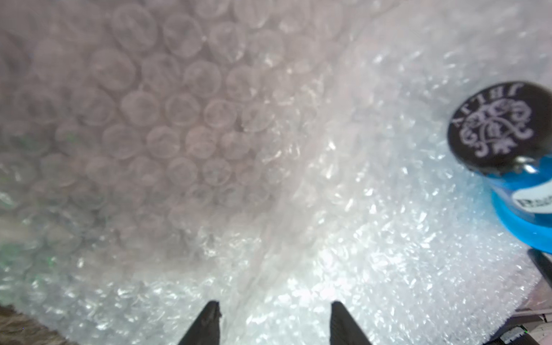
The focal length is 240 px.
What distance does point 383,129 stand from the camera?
95mm

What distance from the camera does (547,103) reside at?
0.247 feet

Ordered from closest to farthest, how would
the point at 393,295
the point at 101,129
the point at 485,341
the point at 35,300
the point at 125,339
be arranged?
the point at 101,129 < the point at 35,300 < the point at 125,339 < the point at 393,295 < the point at 485,341

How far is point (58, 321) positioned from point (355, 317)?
16.9cm

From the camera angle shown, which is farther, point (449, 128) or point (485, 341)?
point (485, 341)

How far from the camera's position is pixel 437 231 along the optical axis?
142mm

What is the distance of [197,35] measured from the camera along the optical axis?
6.6 cm

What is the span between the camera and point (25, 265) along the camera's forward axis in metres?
0.084

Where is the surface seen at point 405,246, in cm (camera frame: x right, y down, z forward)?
(7.5, 4.0, 14.1)

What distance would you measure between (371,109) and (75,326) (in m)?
0.151

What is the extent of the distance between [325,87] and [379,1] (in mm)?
27

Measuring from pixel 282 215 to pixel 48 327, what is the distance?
11.0 centimetres

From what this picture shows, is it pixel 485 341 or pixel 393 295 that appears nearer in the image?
pixel 393 295

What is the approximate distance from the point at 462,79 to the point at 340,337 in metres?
0.099

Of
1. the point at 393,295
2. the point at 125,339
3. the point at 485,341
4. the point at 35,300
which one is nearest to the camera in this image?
the point at 35,300

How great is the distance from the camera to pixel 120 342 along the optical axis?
118 millimetres

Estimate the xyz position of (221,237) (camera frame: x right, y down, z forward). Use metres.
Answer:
(-0.024, 0.026, 0.104)

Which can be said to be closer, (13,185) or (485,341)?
(13,185)

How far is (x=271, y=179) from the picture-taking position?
9.6 cm

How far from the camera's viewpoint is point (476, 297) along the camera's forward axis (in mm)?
219

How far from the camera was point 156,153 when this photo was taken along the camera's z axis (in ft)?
0.258

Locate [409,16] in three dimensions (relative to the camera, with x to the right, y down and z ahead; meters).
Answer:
(0.042, -0.046, 0.078)

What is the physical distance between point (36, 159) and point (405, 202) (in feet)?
0.471
